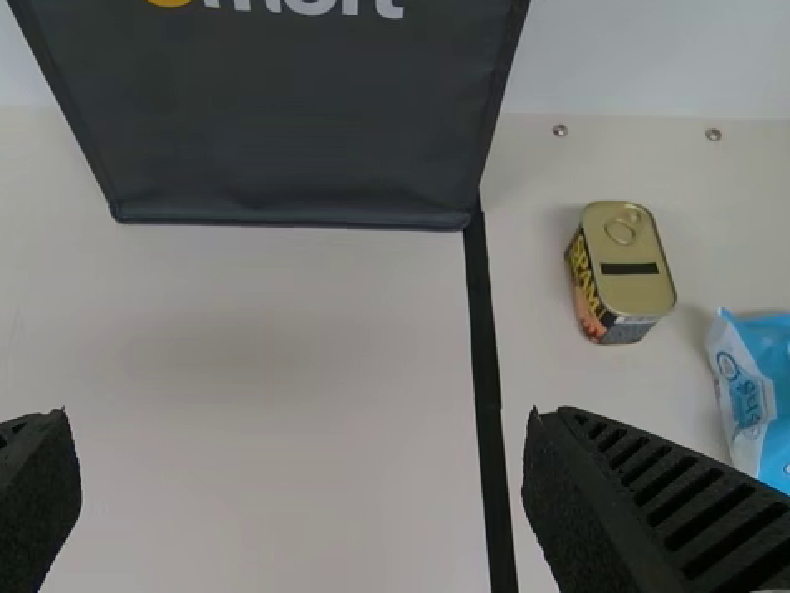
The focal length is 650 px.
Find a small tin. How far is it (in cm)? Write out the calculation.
Position in the image: (618, 266)
Endpoints: (601, 203), (635, 341)
Span in the image = √((635 − 601)² + (341 − 203)²) = 142 px
True span ≈ 10.9 cm
Distance from the camera = focal length × true span / span in the image = 650 × 10.9 / 142 = 49.9 cm
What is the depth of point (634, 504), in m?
0.09
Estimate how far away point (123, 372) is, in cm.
48.2
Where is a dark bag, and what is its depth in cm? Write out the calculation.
Position in the image: (223, 105)
Endpoints: (63, 108), (498, 108)
Span in the image = 498 − 63 = 435 px
True span ≈ 29.5 cm
Distance from the camera = focal length × true span / span in the image = 650 × 29.5 / 435 = 44.1 cm
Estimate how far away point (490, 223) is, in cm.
54.5
